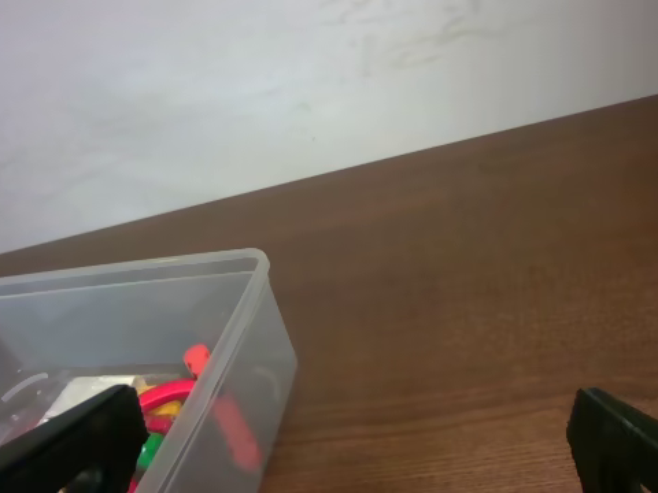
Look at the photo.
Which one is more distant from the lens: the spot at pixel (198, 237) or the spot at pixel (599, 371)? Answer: spot at pixel (198, 237)
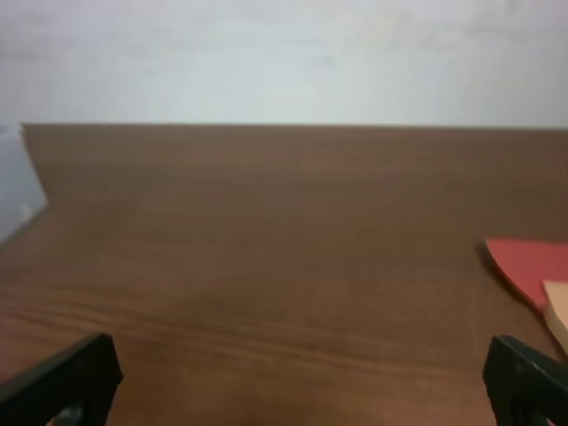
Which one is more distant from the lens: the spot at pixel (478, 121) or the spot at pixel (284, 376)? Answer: spot at pixel (478, 121)
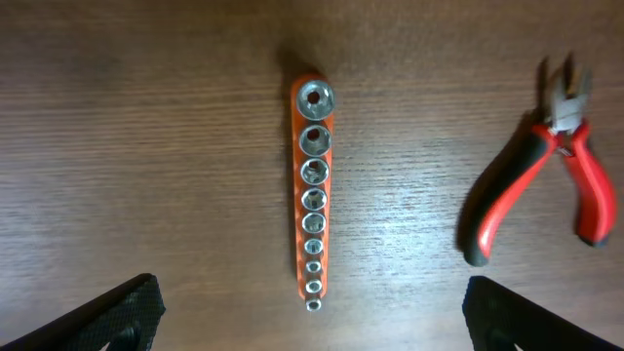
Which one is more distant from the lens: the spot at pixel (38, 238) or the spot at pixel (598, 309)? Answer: spot at pixel (598, 309)
